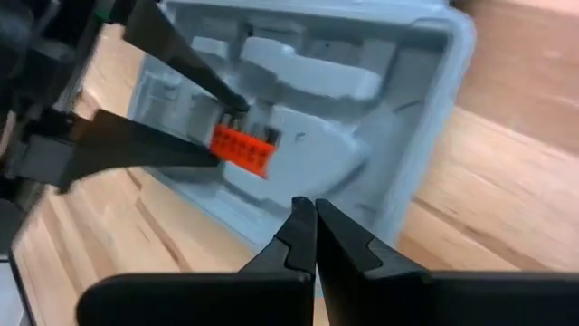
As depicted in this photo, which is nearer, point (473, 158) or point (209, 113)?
point (473, 158)

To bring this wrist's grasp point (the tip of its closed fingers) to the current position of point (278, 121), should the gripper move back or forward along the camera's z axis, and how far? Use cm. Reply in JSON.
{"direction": "forward", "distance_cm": 4.9}

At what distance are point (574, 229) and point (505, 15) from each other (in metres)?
0.084

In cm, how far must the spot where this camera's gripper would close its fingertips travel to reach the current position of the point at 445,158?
6.2

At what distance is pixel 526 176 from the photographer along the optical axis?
4.27 inches

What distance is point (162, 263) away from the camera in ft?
0.737

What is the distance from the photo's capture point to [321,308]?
0.149 m

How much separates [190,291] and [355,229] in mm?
54

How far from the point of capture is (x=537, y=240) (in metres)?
0.105

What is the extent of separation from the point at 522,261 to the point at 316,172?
0.087 m

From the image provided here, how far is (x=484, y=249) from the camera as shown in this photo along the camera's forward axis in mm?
114

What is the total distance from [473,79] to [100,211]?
0.317 meters

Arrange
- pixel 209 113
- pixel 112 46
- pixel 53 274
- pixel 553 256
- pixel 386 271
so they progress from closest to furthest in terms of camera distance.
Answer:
pixel 386 271 → pixel 553 256 → pixel 209 113 → pixel 112 46 → pixel 53 274

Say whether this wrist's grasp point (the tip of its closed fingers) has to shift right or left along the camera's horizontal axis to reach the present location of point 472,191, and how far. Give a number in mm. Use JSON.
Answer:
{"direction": "right", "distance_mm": 64}

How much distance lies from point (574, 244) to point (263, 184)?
0.129 meters

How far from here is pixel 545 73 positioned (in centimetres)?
10.7

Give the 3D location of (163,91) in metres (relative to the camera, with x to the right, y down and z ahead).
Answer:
(-0.094, -0.055, 0.220)

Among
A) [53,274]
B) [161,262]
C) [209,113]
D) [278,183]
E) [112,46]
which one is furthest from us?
[53,274]

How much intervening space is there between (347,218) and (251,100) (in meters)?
0.109

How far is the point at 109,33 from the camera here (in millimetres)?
299

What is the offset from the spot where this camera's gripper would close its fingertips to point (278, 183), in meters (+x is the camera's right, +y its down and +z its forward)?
(-0.016, -0.008, 0.047)

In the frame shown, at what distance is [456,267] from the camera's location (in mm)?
119

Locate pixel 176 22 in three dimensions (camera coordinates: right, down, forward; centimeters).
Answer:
(-7.9, -10.0, 20.5)

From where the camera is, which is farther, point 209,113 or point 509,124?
point 209,113

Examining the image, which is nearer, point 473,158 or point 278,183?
point 473,158

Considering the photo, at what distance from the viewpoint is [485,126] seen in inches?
4.59

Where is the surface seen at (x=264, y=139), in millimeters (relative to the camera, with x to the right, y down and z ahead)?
(-13, -14, 164)
